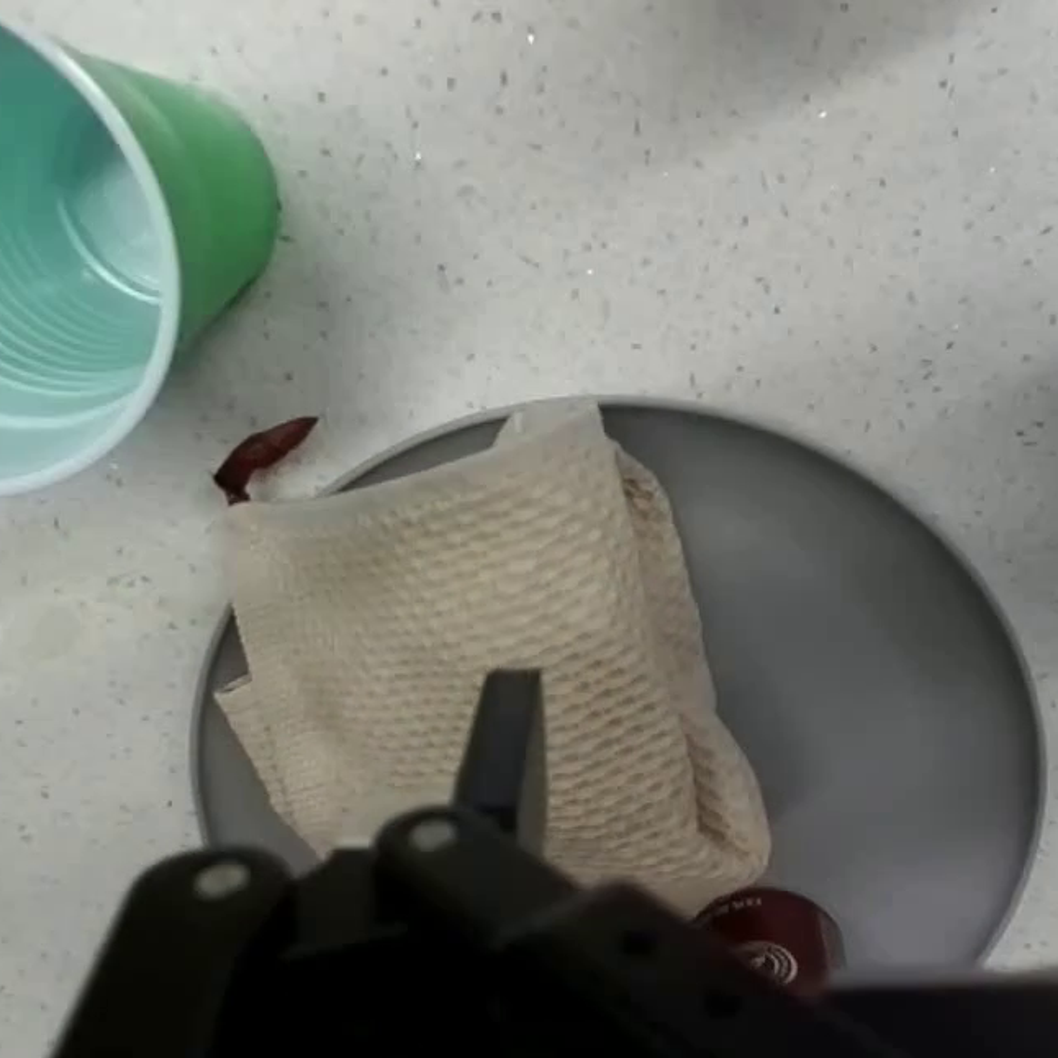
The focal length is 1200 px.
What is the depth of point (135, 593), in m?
0.368
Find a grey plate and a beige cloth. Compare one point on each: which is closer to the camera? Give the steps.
Grey plate: at (867, 665), depth ≈ 36.6 cm
Beige cloth: at (444, 575), depth ≈ 28.2 cm
Depths: 28.2 < 36.6
Answer: beige cloth
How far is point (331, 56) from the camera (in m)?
0.308
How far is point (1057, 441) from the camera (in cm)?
34.3
